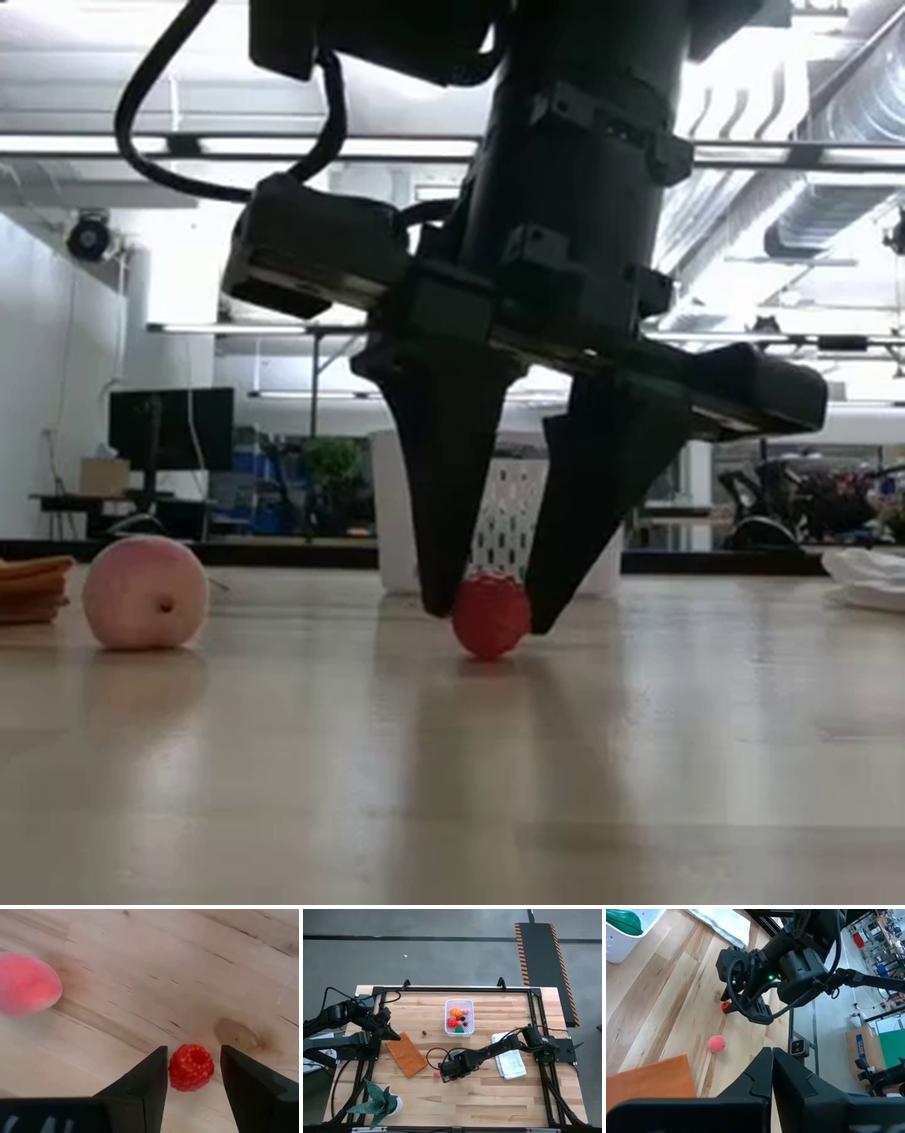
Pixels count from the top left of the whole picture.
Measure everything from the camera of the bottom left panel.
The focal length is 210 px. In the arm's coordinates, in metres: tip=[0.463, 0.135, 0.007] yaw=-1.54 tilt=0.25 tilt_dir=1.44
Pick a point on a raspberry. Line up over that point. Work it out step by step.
Raspberry: pixel (191, 1067)
Going straight down, the gripper lands at: (198, 1053)
Error right in the image ~ -0.002 m
Error up in the image ~ -0.004 m
Image right, in the arm's axes = (cos(yaw), sin(yaw)) = (cos(-1.54), sin(-1.54)) = (0.031, -1.000)
Image up, in the arm's axes = (-sin(yaw), cos(yaw)) = (1.000, 0.031)
Move = error right * image right + error up * image up = -0.002 * (0.031, -1.000) + (-0.004) * (1.000, 0.031) = (-0.004, 0.002) m
Target = tip + move = (0.463, 0.135) + (-0.004, 0.002) = (0.459, 0.137) m
Length of the move = sqrt((-0.004)**2 + 0.002**2) = 0.004 m
Already lined up (within 0.02 m)? 0.004 < 0.02, so yes
